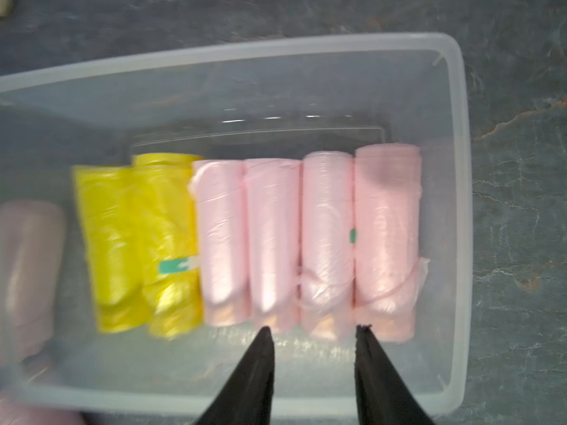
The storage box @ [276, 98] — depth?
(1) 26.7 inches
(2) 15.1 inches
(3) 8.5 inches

(3)

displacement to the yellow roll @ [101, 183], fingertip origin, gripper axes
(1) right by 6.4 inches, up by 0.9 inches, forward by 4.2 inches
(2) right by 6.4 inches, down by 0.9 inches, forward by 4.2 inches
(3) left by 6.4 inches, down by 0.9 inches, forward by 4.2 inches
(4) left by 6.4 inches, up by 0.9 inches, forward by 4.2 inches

(4)

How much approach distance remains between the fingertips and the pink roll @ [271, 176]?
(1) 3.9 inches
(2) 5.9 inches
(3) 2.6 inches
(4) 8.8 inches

(1)

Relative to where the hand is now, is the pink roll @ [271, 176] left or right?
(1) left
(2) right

(1)

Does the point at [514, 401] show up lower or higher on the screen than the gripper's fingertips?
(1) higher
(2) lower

(2)

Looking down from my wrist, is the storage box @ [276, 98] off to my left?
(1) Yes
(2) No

(1)

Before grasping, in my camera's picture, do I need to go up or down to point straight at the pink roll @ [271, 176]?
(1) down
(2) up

(2)

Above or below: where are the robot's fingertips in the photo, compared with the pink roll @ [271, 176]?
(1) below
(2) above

(1)

